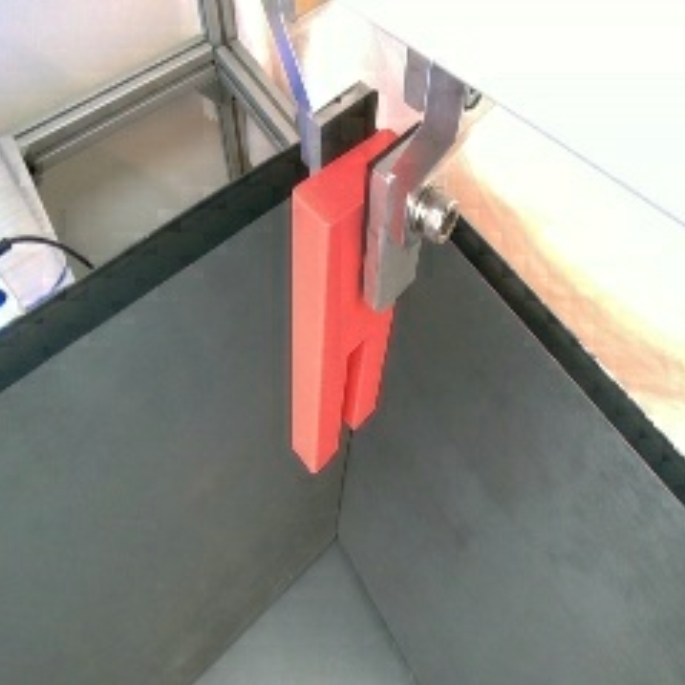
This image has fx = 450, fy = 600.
* **closer to camera (the point at x=316, y=161 vs the point at x=262, y=253):** the point at x=316, y=161
* **depth reading for the point at x=7, y=73:** 63.4 cm
* **the point at x=520, y=525 distance from viewpoint:** 30.3 cm
* **the point at x=96, y=606 range from camera:** 29.4 cm
* **the point at x=434, y=224 camera range:** 11.5 cm
* **distance from camera to the point at x=508, y=328:** 31.2 cm
* **the point at x=434, y=224 / the point at x=7, y=73 distance:** 77.4 cm
* **direct distance the point at x=508, y=328–the point at x=96, y=606:** 31.5 cm
